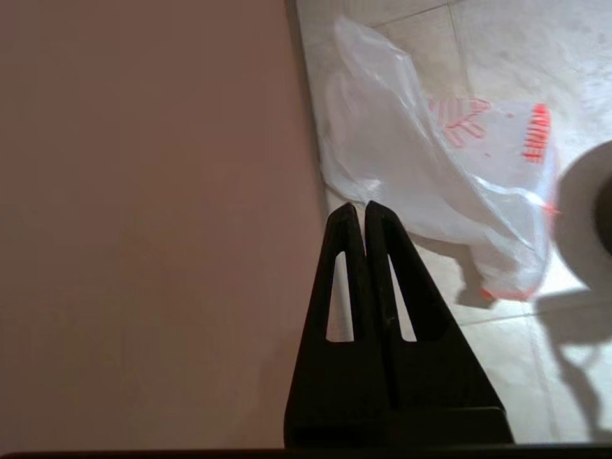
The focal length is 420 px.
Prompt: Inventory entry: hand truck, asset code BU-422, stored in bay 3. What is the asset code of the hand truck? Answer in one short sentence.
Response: The hand truck's asset code is BU-422.

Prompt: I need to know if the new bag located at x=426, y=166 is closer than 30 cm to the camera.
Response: No

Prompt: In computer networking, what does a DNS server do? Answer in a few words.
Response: Translates domain names into IP addresses

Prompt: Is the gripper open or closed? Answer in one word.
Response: Closed

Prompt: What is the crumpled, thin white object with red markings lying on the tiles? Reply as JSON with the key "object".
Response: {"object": "plastic bag"}

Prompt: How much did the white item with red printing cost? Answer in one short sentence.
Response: The photo doesn't show what it cost, so I can't tell.

